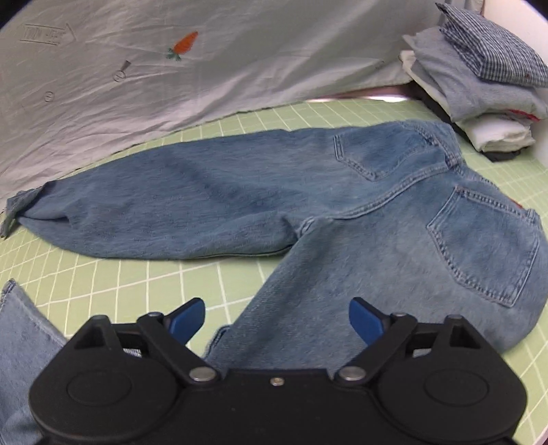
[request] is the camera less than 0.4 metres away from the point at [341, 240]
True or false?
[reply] true
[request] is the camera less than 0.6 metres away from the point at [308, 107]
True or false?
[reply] true
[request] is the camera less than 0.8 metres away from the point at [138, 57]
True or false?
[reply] true
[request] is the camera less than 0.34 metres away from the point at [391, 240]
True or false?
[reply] true
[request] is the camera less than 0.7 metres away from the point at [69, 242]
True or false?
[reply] true
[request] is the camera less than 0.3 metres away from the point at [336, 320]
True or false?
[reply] true
